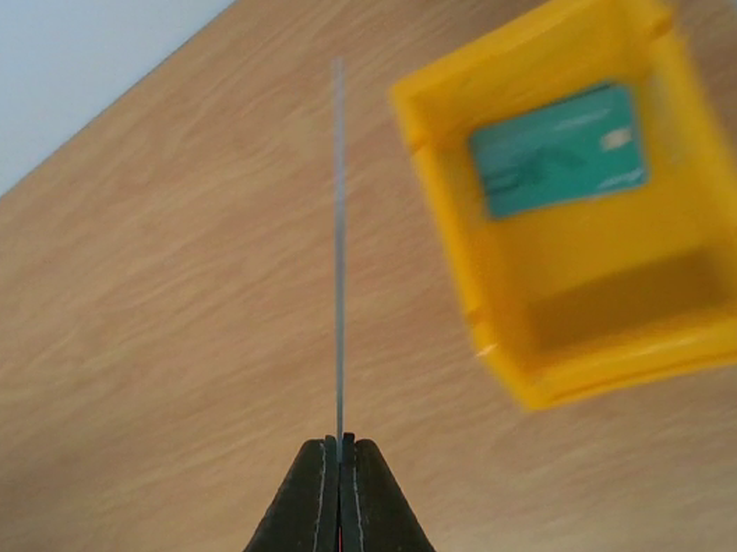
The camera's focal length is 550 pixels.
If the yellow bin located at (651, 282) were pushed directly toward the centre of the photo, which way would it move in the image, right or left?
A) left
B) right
A
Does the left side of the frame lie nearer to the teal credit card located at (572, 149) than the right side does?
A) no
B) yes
A
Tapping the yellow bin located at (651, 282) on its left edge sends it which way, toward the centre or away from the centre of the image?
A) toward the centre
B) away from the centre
B
